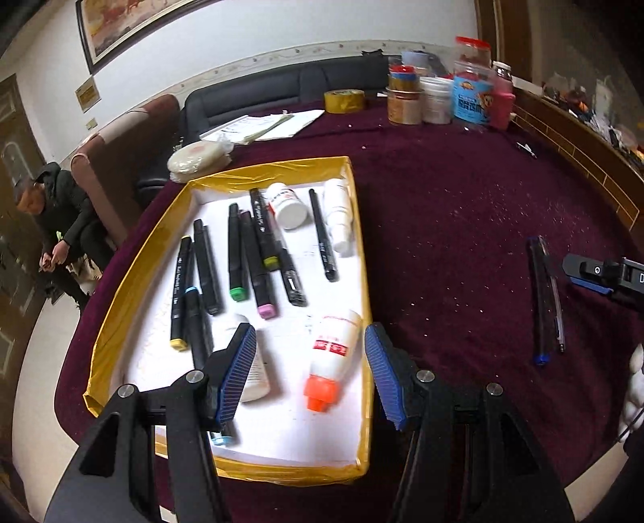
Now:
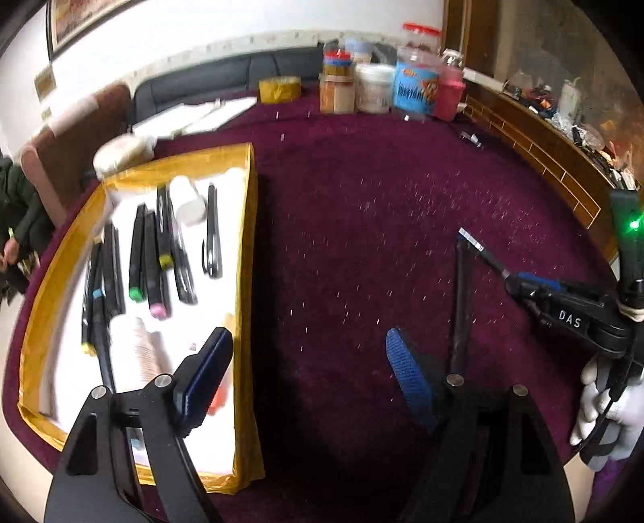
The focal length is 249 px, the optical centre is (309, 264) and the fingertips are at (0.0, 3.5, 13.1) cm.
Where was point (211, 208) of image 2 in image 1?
[317, 210]
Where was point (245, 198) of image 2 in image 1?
[355, 201]
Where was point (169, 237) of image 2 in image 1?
[271, 238]
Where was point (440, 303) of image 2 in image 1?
[524, 296]
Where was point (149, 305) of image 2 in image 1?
[257, 303]
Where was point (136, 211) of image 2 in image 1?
[228, 211]
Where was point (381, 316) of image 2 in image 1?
[483, 307]
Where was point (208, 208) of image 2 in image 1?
[313, 210]
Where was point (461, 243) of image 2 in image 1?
[533, 245]
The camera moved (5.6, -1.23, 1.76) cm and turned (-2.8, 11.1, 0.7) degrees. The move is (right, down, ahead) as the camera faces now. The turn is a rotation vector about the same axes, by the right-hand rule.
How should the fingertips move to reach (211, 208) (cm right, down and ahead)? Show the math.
Same point in image 1: (317, 210)
Lens distortion: too large to triangulate
Depth ≈ 24.8 cm
Right of the camera ≈ -10.5 cm
Down from the camera ≈ -6.0 cm
Offset = (right, down, depth) - fingertips = (-10.5, -6.0, 24.8) - (0.0, 3.5, 13.1) = (-10.5, -9.5, 11.7) cm
If I closed now, would that point be between the fingertips? no
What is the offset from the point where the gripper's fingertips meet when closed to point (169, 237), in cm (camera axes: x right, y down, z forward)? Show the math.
Same point in image 1: (271, 238)
Lens distortion: too large to triangulate
Depth ≈ 21.9 cm
Right of the camera ≈ -13.9 cm
Down from the camera ≈ -2.7 cm
Offset = (right, down, depth) - fingertips = (-13.9, -2.7, 21.9) - (0.0, 3.5, 13.1) = (-13.9, -6.2, 8.8) cm
If I closed now, would that point be between the fingertips? no
